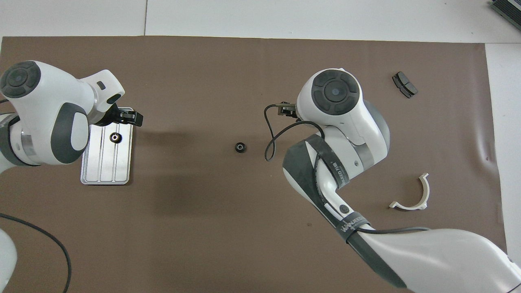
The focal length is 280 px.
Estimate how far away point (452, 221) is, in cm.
85.3
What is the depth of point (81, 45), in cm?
92.8
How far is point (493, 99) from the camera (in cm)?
90.2
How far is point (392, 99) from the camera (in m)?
0.90
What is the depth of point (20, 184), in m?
0.85
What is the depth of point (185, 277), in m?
0.82
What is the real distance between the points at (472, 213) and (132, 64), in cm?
117.6
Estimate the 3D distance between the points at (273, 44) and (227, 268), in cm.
72.1
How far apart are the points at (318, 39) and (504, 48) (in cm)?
62.3
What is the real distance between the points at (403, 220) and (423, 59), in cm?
53.3
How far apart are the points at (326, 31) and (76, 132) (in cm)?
79.3
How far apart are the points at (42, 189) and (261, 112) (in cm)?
71.4
